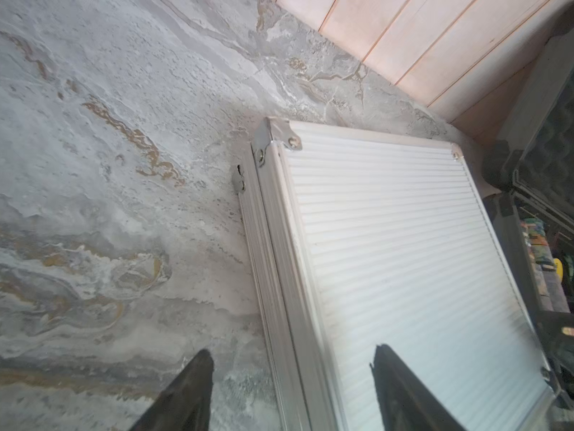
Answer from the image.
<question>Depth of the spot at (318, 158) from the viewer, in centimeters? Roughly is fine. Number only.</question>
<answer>14</answer>
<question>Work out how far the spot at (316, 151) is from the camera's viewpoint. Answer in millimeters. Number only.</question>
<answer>144</answer>
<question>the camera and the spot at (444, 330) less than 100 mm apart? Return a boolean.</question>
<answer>false</answer>
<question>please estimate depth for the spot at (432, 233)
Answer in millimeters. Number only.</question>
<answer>167</answer>
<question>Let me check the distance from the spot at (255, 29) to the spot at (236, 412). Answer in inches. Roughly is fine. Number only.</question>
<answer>12</answer>
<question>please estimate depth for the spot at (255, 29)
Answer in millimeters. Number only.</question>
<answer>245</answer>
